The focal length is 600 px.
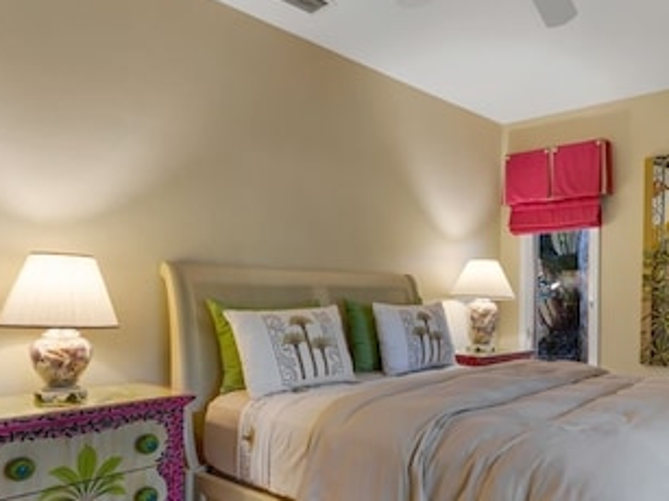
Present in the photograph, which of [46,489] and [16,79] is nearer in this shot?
[46,489]

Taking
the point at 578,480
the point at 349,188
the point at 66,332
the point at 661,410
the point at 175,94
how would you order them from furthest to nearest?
the point at 349,188 → the point at 175,94 → the point at 66,332 → the point at 661,410 → the point at 578,480

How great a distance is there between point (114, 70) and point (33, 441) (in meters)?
1.69

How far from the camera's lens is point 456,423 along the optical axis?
5.96ft

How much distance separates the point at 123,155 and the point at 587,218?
3.09m

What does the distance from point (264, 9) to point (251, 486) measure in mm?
2464

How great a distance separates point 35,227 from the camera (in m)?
2.87

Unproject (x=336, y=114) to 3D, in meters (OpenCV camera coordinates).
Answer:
(0.06, -0.85, 3.97)

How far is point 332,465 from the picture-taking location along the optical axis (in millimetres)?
2042

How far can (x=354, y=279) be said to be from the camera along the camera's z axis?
150 inches

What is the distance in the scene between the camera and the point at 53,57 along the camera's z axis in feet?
9.71

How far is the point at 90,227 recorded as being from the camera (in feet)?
9.90

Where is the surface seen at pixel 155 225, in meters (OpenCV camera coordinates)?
(-0.81, -0.10, 3.21)

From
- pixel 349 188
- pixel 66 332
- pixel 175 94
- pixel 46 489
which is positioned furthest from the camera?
pixel 349 188

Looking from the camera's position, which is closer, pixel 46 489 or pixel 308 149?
pixel 46 489

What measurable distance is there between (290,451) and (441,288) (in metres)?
2.48

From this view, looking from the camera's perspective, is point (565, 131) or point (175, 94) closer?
point (175, 94)

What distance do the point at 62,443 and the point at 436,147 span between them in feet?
10.4

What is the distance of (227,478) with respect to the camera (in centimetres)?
273

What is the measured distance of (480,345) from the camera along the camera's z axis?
4308mm

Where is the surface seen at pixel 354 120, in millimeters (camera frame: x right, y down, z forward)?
(170, -835, 4062)

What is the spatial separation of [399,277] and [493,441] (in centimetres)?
247

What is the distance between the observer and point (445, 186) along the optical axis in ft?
15.1
